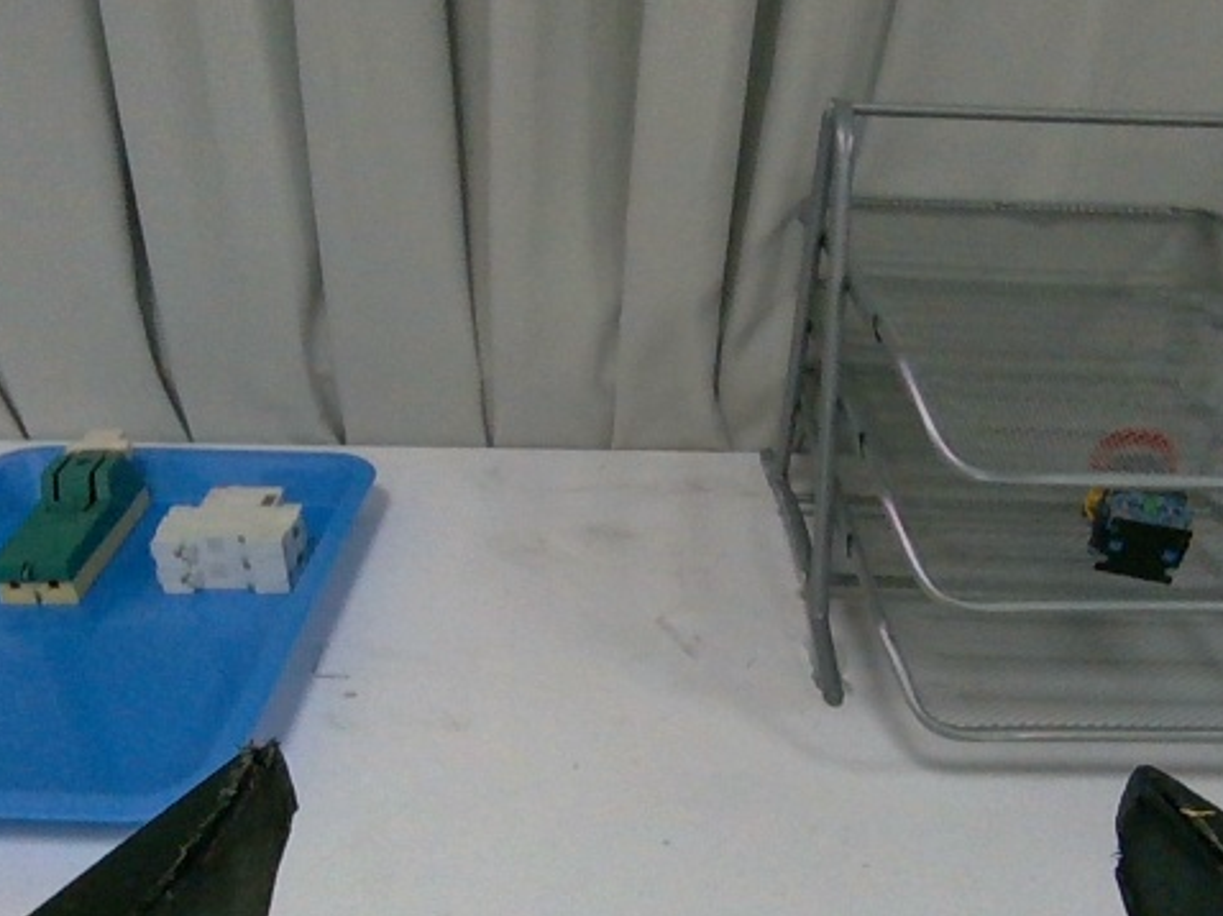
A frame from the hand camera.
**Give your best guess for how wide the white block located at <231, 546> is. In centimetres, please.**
8.2 centimetres

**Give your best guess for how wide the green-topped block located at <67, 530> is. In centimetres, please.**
5.1 centimetres

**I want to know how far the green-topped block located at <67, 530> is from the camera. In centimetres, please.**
57.2 centimetres

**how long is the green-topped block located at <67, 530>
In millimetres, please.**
114 millimetres

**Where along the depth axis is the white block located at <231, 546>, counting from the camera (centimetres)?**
55.6 centimetres

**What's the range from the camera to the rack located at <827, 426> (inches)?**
19.6 inches

